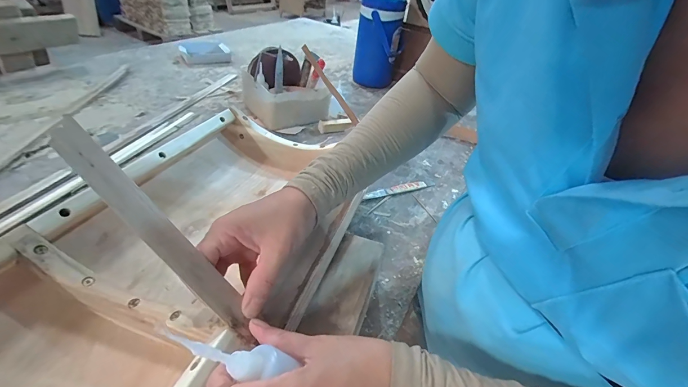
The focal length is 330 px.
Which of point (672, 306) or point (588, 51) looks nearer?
point (672, 306)

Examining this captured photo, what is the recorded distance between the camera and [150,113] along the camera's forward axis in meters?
0.701

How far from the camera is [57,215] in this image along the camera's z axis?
332 mm

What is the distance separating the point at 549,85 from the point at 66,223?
444 millimetres

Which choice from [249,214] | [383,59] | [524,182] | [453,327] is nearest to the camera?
[524,182]

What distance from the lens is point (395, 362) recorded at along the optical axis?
0.210 metres

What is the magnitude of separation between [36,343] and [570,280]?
0.434m

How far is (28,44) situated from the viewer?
2.514ft

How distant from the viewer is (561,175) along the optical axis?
7.39 inches

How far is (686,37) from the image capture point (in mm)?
143

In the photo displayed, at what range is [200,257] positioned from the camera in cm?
24.3

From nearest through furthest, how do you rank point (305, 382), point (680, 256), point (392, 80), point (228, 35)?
point (680, 256) < point (305, 382) < point (392, 80) < point (228, 35)

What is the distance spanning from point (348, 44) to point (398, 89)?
1.042 metres

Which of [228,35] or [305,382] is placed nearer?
[305,382]

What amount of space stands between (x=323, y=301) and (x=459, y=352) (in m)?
0.136

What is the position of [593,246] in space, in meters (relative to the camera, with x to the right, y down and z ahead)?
(0.128, 0.027, 0.168)

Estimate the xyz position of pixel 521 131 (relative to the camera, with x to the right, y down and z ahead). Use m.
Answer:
(0.118, -0.041, 0.216)

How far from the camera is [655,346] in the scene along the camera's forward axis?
0.145 meters

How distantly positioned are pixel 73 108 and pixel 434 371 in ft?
2.640

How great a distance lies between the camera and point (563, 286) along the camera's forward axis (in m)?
0.193

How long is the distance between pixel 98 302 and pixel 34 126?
0.489m

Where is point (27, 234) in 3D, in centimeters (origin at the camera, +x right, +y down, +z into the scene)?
(-29.9, 3.9, 30.8)

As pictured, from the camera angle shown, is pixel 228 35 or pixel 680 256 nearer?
pixel 680 256
